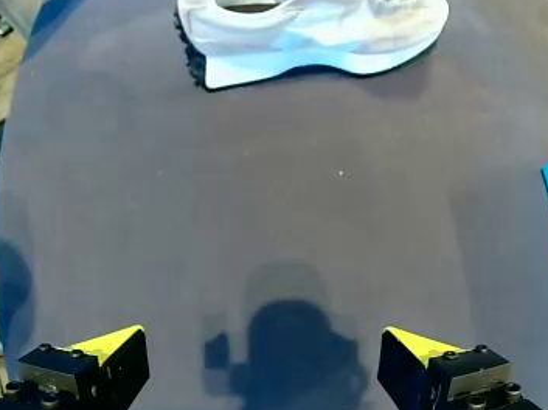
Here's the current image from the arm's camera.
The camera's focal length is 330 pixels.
- farthest of point (124, 135) and point (188, 319): point (124, 135)
- point (22, 163) distance from viewpoint (millimetres): 307
- depth of point (455, 36) (millimetres): 327
- distance from camera to point (246, 93) (millimetres): 312
- point (298, 103) to point (246, 93) dist (millimetres): 53
- estimated depth of point (491, 112) (millimetres): 299
- point (298, 103) depth from viewpoint (millimetres): 307
